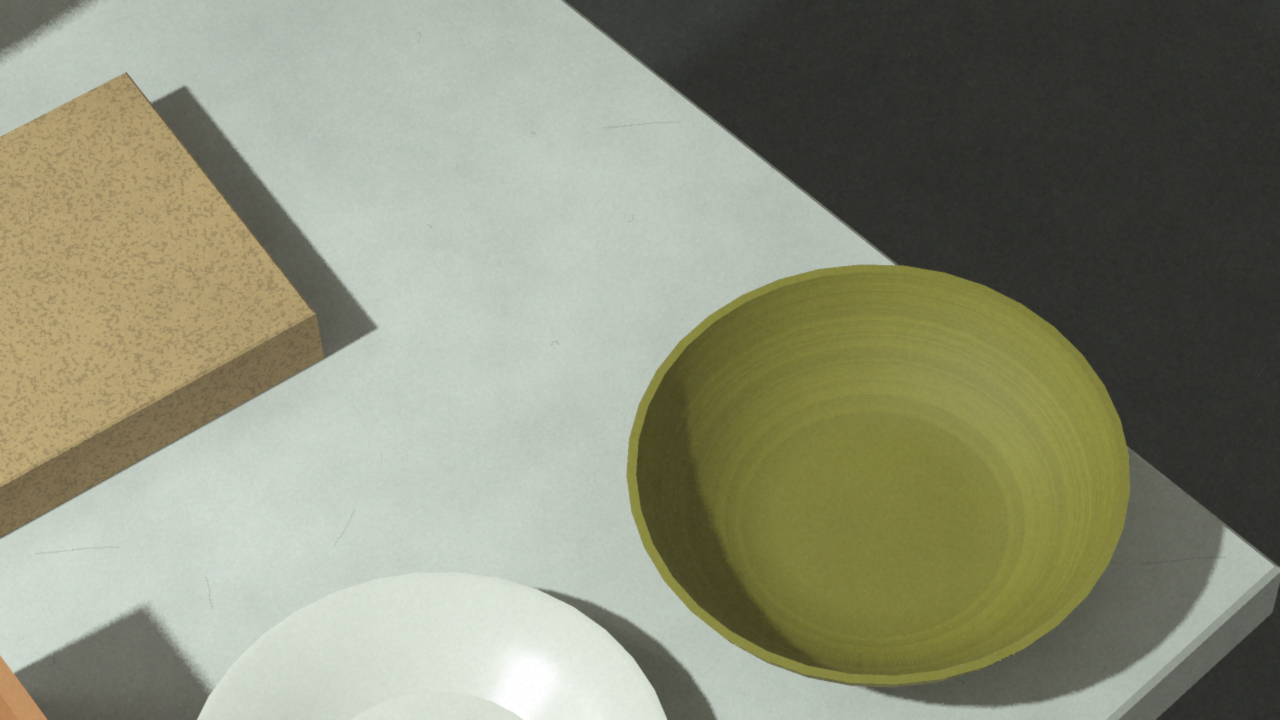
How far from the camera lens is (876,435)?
42.47 inches

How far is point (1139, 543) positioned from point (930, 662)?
8.7 cm

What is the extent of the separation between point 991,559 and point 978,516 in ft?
0.053

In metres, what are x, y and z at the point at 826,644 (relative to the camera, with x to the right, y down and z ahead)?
(0.057, 0.087, 1.030)

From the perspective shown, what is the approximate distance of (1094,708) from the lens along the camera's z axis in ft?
3.360

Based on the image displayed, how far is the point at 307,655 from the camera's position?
1.024 m

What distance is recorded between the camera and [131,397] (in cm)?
106.8

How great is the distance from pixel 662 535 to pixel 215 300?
17.1cm

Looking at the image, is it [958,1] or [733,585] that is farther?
[958,1]

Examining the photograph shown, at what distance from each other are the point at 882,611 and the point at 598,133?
0.214 meters

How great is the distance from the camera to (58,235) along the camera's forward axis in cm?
110.6

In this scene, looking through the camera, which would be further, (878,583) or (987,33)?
(987,33)

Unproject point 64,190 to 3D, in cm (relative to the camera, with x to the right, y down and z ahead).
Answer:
(-19.1, -5.6, 111.7)

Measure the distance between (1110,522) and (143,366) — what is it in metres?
0.309

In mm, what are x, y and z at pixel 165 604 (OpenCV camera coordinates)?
(-148, 76, 1054)

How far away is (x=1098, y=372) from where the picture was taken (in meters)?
2.084

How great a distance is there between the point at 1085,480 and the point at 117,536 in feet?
1.002

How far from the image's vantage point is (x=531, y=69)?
1.176m

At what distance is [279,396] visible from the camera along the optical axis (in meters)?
1.099

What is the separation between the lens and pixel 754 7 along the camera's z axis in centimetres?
226.3
